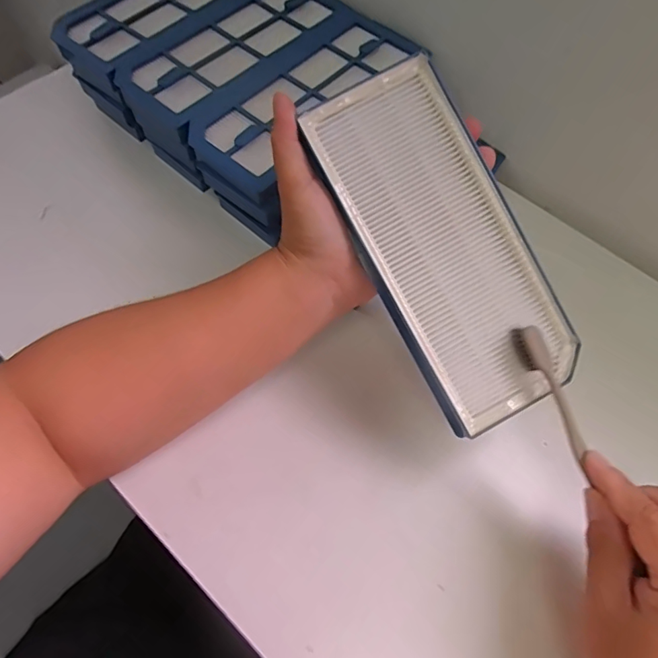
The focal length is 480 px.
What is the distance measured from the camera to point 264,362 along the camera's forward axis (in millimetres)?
286

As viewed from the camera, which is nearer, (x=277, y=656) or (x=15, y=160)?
(x=277, y=656)

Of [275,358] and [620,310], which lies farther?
[620,310]

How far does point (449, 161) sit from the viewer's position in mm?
278

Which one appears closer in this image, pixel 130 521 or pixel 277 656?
pixel 277 656

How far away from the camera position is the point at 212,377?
0.273m

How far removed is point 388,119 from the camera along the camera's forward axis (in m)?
0.273

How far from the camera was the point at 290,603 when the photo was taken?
28.3 centimetres

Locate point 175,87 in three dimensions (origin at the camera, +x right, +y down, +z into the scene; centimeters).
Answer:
(-12.1, -19.1, 37.9)

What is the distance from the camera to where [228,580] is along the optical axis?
0.934 feet

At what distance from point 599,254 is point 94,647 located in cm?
65.4

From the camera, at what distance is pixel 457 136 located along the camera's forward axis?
0.272m

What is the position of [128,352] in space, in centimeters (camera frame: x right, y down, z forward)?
(-10.8, 1.3, 25.9)

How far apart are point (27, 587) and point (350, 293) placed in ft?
1.486

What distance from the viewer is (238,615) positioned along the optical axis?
27.8cm

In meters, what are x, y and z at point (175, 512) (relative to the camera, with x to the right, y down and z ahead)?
(-0.095, 0.114, 0.299)

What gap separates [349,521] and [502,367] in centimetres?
13.5

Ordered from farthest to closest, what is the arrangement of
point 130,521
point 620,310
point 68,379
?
1. point 620,310
2. point 130,521
3. point 68,379

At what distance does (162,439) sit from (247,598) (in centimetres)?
10.6

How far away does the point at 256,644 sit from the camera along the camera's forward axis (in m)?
0.271

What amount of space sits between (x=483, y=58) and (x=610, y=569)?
57.8cm

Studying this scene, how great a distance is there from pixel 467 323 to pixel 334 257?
0.085 m

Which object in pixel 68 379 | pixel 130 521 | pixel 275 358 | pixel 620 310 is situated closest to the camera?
pixel 68 379
